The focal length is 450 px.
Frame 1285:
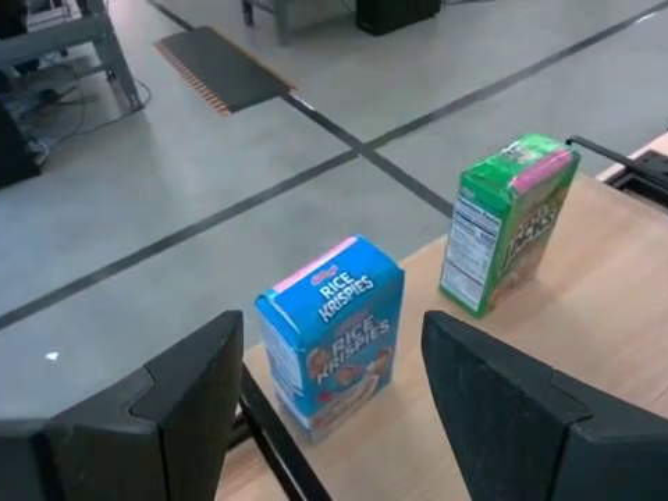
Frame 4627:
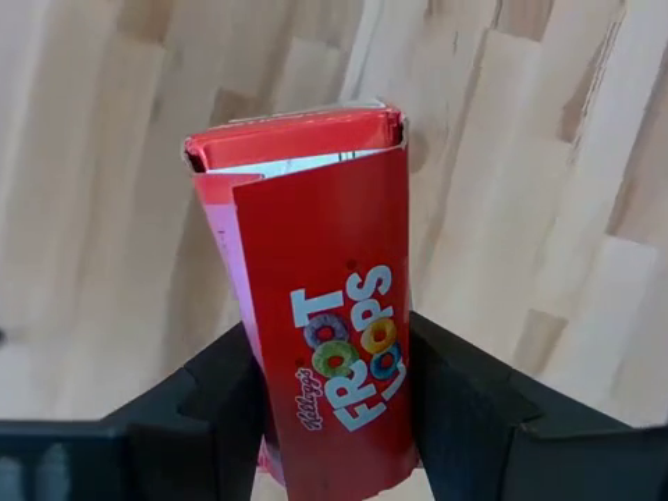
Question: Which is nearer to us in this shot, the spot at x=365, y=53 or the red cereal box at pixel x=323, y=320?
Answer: red cereal box at pixel x=323, y=320

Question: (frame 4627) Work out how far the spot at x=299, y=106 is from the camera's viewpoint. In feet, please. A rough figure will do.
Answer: 1

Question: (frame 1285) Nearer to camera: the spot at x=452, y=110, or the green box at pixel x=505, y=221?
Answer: green box at pixel x=505, y=221

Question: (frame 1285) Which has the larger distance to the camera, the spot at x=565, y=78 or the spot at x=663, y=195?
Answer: spot at x=565, y=78

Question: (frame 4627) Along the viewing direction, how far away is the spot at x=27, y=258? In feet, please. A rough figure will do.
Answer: 1

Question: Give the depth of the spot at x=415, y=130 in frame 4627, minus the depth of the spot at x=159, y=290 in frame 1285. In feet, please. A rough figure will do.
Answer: -5

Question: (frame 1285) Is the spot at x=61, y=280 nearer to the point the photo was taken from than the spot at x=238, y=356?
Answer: no

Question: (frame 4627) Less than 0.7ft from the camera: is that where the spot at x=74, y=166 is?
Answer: no

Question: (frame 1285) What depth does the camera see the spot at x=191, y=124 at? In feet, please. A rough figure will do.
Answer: 9

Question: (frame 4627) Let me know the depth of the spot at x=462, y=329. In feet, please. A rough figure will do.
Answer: 1

